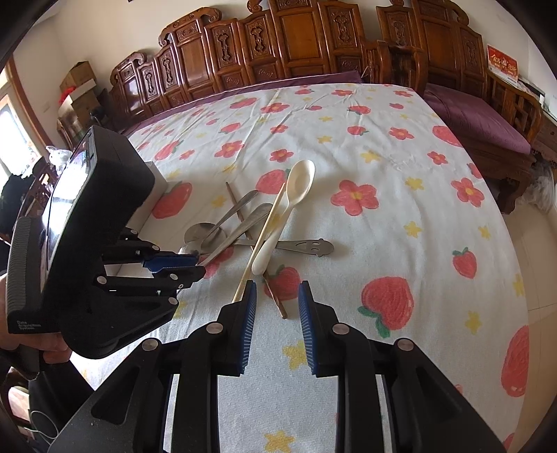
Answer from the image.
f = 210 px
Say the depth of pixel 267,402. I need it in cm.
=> 13.3 cm
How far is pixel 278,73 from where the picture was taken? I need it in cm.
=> 98.0 cm
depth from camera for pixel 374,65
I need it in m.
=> 0.574 m
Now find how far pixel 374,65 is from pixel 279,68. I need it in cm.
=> 60.3 cm
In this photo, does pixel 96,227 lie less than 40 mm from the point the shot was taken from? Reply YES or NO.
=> NO
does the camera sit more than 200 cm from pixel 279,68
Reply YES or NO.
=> NO
